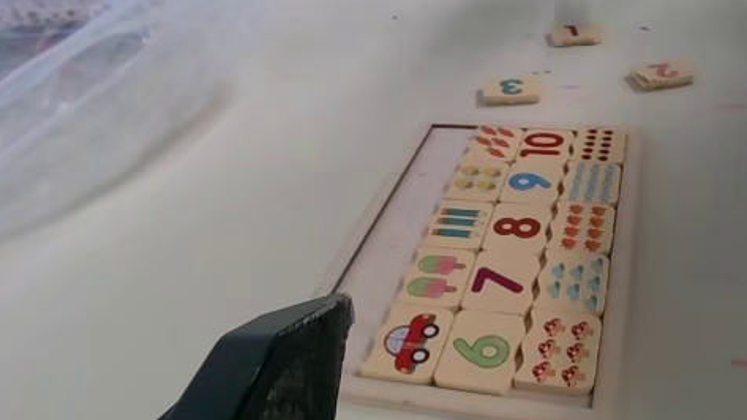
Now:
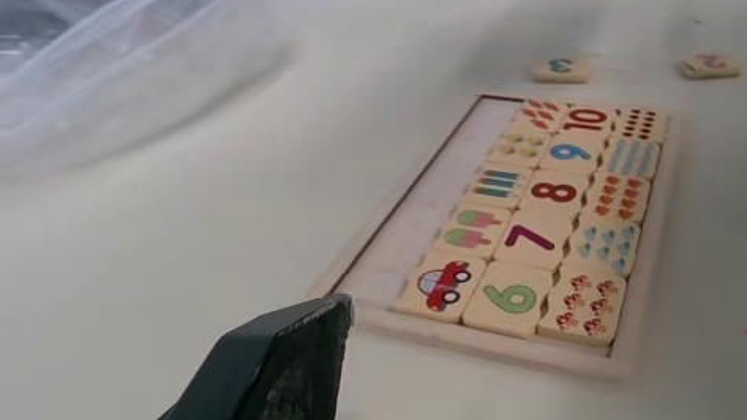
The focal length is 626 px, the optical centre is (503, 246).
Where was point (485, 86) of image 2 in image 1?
[435, 114]
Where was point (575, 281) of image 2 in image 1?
[548, 326]
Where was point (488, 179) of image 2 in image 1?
[448, 218]
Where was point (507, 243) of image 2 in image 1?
[474, 289]
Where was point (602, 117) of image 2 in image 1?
[559, 140]
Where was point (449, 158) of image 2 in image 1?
[405, 198]
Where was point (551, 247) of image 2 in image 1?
[520, 289]
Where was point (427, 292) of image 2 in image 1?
[394, 353]
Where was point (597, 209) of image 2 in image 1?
[563, 242]
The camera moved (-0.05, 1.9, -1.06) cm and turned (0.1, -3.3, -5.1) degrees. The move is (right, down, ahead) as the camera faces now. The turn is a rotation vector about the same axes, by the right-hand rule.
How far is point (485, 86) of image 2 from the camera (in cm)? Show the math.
Same point in image 1: (435, 114)
Lens distortion: small
Without the rotation = (435, 114) rotated by (-0.1, 3.3, 5.1) degrees = (483, 112)
Parallax in y = 112 − 86 = 26 px
Pixels from centre = 112 − 246 = -134 px
Depth = (focal length × move down − pixels from centre × move ahead) / parallax = (626 × 1.9 − (-134) × (-1.06)) / 26 = (1189.4 − 142.04) / 26 = 1047.36 / 26 = 40.3 cm
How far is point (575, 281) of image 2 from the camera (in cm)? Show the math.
Same point in image 1: (548, 326)
Lens distortion: small
Without the rotation = (548, 326) rotated by (-0.1, 3.3, 5.1) degrees = (577, 333)
Parallax in y = 333 − 281 = 52 px
Pixels from centre = 333 − 246 = 87 px
Depth = (focal length × move down − pixels from centre × move ahead) / parallax = (626 × 1.9 − 87 × (-1.06)) / 52 = (1189.4 − (-92.22)) / 52 = 1281.62 / 52 = 24.6 cm
